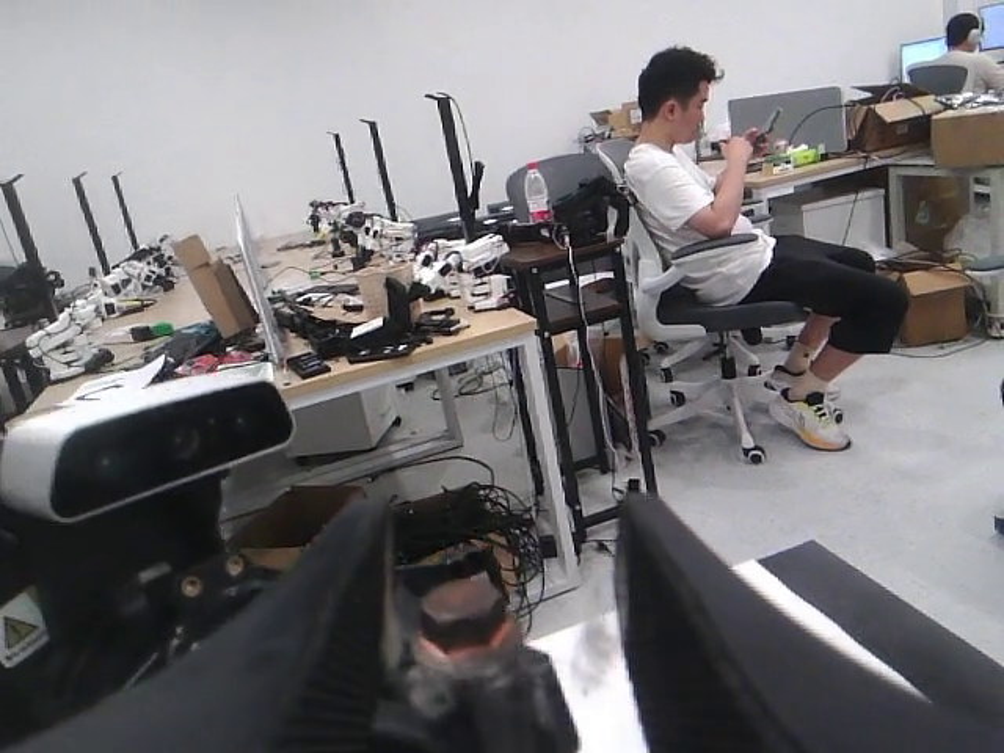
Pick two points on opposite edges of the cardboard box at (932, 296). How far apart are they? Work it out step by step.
Physical size ≈ 27.5 cm
Edges: (931, 271), (936, 343)
Apparent size = √((936 − 931)² + (343 − 271)²) = 72 px
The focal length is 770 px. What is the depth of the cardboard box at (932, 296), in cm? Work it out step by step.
Distance = focal length × physical size ÷ apparent size = 770 × 27.5 ÷ 72 = 294.1 cm
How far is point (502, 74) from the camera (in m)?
4.340
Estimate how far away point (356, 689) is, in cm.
9.9
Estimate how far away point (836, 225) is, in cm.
331.0
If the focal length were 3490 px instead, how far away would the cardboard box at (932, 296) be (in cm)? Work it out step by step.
Distance = focal length × physical size ÷ apparent size = 3490 × 27.5 ÷ 72 = 1333.0 cm
